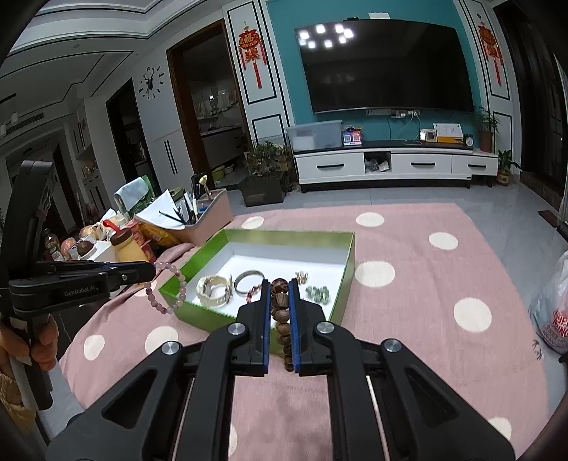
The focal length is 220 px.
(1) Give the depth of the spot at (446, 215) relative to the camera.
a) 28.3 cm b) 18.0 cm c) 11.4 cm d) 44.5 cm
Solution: d
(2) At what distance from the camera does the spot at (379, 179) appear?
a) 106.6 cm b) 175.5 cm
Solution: b
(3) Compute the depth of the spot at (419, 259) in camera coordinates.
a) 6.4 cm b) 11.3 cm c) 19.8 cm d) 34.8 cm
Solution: d
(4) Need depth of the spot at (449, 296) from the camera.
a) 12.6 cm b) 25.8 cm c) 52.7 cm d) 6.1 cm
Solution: b
